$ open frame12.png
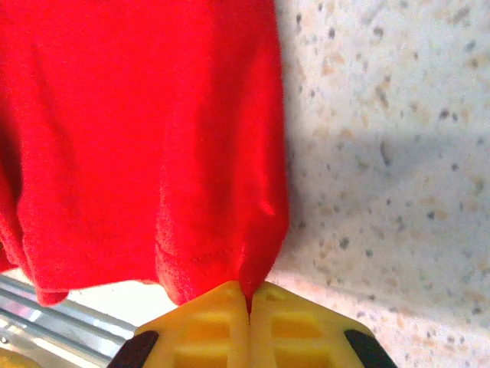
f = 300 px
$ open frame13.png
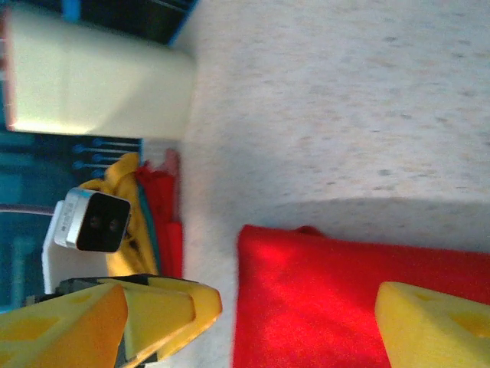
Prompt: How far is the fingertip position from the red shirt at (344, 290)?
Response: approx. 7 centimetres

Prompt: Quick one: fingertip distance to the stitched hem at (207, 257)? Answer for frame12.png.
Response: approx. 2 centimetres

